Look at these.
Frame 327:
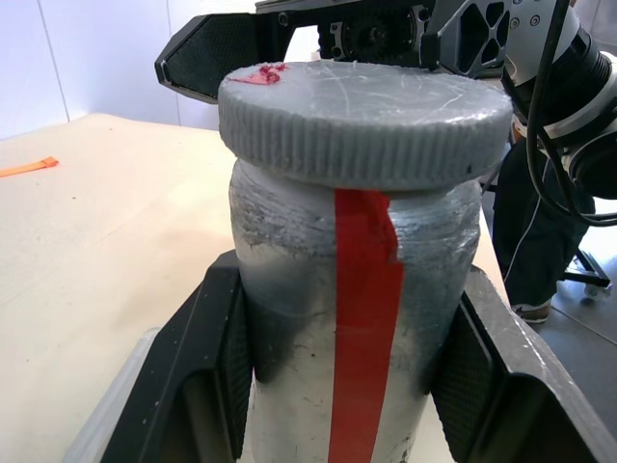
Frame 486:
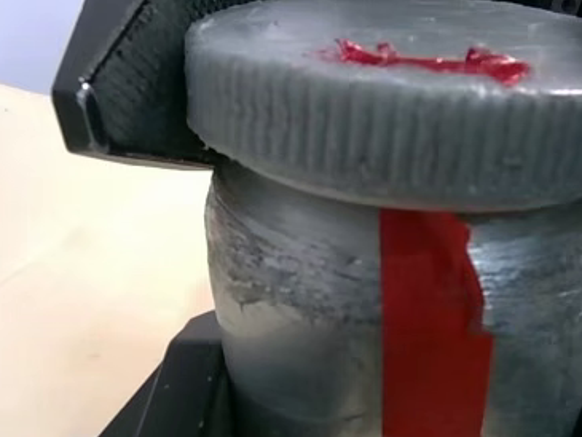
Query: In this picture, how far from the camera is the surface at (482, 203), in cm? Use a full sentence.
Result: From the viewpoint of this photo, the surface at (482, 203) is 5.3 cm away.
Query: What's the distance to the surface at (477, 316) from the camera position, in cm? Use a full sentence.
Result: Seen from the camera, the surface at (477, 316) lies at a depth of 5.5 cm.
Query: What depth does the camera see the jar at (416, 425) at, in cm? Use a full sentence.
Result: The estimated depth of the jar at (416, 425) from the camera is 5.8 cm.
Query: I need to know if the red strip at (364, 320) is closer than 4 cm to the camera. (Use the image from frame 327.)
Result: nope
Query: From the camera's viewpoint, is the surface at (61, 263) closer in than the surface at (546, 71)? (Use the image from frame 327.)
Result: nope
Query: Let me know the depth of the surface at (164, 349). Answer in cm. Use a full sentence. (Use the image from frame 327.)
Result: In camera coordinates, the surface at (164, 349) has a depth of 6.1 cm.
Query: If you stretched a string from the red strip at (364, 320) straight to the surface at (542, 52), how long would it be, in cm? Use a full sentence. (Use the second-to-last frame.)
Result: The 3D distance between the red strip at (364, 320) and the surface at (542, 52) comes to 22.4 cm.
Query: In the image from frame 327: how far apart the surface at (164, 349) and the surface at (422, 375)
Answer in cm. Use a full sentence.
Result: Taking depth into account, the surface at (164, 349) and the surface at (422, 375) are 4.7 cm apart.
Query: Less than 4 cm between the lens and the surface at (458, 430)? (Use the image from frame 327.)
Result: nope
